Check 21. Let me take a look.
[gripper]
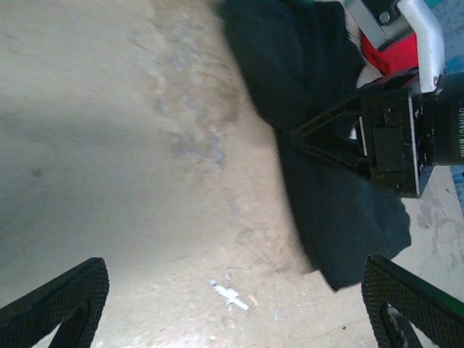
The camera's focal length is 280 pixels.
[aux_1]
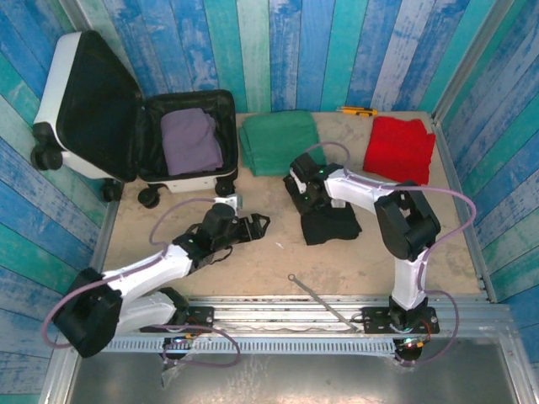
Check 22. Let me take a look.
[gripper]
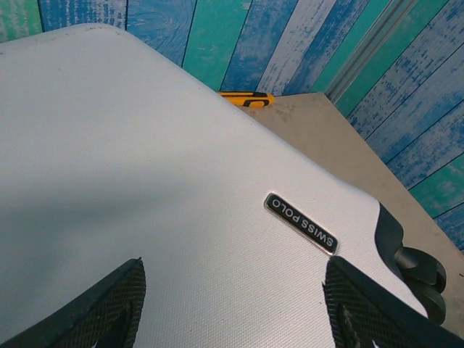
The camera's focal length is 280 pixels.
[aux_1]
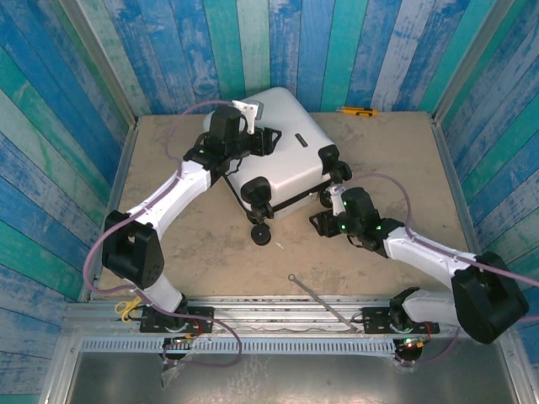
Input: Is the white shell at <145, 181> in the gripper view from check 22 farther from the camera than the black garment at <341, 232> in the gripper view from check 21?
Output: Nope
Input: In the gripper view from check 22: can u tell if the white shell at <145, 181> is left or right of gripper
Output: Left
